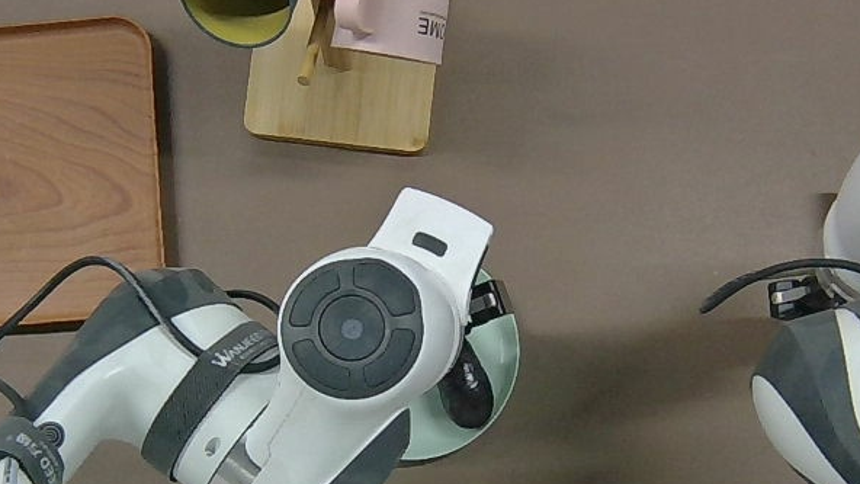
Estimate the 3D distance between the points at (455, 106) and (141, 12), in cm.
29.0
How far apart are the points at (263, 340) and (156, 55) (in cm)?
44.9
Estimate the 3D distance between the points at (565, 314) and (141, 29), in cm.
44.8
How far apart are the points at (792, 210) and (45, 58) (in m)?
0.668
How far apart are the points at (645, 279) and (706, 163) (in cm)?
11.9
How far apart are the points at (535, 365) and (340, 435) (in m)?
0.377
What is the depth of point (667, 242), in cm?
86.9
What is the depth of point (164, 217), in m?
0.853
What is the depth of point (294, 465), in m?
0.510
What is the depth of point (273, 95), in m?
0.867
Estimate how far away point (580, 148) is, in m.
0.876
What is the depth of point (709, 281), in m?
0.860
